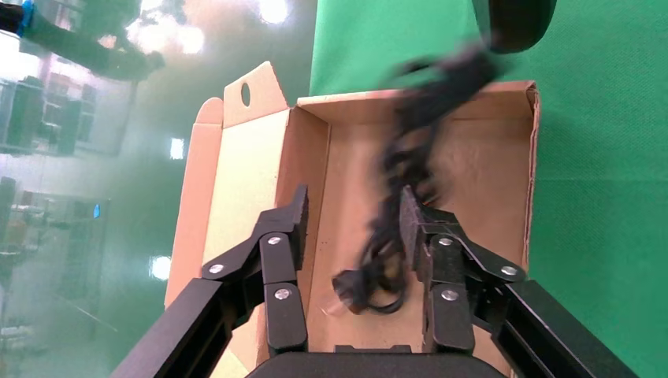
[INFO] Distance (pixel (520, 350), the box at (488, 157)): 7 inches
